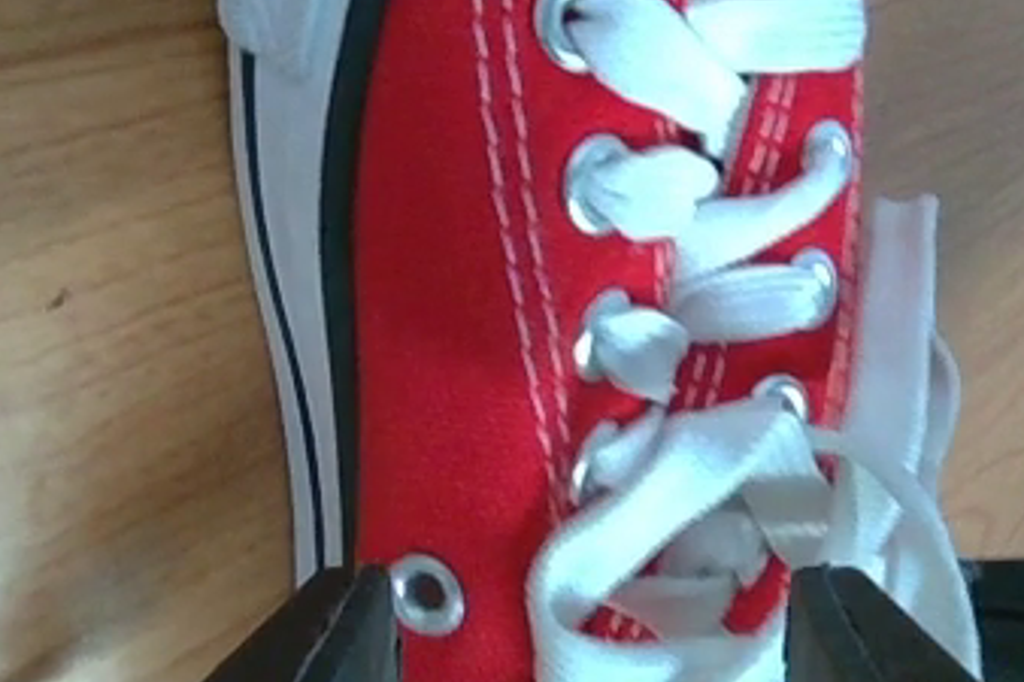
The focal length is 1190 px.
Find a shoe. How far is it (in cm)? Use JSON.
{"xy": [613, 365], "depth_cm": 12.3}
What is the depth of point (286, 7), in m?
0.116
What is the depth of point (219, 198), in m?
0.137
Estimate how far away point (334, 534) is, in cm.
13.1
